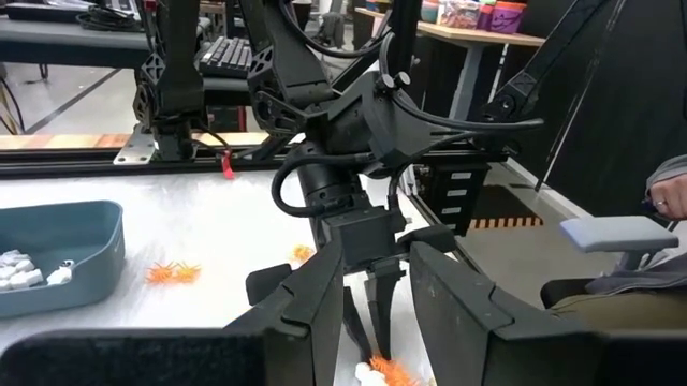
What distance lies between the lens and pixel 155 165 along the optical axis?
0.537 meters

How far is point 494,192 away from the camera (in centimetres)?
233.7

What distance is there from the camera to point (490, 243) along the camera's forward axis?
184.3 cm

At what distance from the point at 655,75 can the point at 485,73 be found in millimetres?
931

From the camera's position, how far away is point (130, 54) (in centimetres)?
75.0

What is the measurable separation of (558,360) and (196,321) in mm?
337

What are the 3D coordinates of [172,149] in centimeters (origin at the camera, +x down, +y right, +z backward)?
(-7.3, -27.3, -54.2)

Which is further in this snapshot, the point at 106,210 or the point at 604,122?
the point at 604,122

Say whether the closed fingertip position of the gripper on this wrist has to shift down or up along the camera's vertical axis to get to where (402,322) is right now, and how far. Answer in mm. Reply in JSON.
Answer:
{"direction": "down", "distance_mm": 105}

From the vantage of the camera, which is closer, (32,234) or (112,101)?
(32,234)

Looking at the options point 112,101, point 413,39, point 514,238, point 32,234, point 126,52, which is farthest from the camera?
point 112,101

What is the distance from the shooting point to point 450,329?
0.245 feet

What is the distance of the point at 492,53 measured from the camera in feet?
7.636

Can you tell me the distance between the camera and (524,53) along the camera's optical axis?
93.63 inches

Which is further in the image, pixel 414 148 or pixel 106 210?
pixel 106 210

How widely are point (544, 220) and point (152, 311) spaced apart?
2247 mm

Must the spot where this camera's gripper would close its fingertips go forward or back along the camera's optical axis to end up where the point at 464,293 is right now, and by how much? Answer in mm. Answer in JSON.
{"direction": "back", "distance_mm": 38}

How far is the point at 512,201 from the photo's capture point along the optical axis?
2.260 meters

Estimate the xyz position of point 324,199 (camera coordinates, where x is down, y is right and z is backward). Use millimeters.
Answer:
(3, -19, -305)

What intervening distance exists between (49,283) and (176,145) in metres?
0.269

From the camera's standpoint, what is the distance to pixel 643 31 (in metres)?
1.776

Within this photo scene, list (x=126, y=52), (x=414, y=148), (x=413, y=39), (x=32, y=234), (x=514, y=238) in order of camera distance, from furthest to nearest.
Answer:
(x=514, y=238)
(x=126, y=52)
(x=413, y=39)
(x=32, y=234)
(x=414, y=148)

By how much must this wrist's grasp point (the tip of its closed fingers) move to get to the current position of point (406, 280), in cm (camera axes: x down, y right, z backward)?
(7.6, 5.7, -28.3)

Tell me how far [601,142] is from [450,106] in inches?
38.41

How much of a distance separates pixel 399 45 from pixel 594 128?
2.069m

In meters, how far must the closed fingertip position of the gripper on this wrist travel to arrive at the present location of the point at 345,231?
0.167

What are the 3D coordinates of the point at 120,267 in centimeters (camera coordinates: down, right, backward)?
(7.3, -23.0, -35.1)
